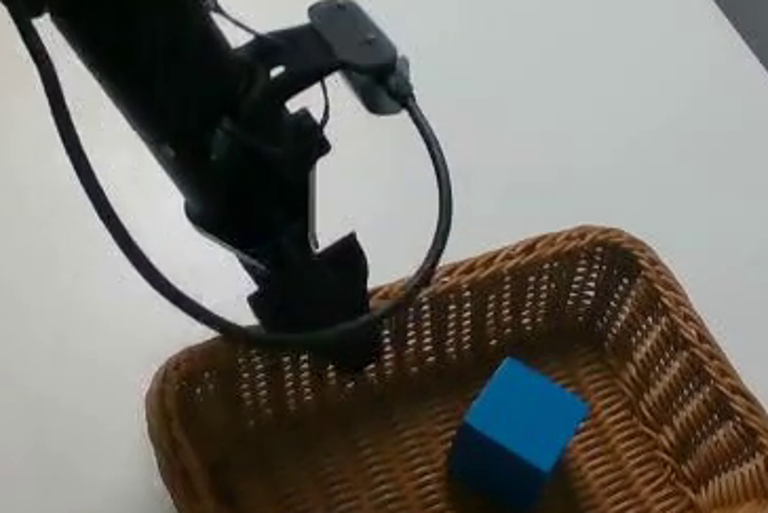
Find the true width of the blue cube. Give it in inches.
2.0 in
